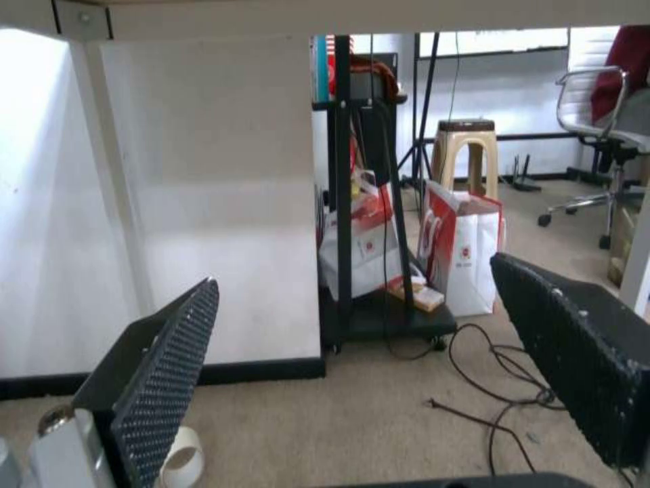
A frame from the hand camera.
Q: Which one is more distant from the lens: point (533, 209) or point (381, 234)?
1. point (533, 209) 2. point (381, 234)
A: 1. point (533, 209)
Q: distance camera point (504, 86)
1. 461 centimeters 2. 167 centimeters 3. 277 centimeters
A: 3. 277 centimeters
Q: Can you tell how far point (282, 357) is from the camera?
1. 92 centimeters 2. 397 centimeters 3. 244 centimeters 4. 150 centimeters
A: 1. 92 centimeters
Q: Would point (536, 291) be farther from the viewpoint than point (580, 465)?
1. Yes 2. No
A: 2. No
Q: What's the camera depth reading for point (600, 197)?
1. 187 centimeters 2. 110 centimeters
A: 1. 187 centimeters
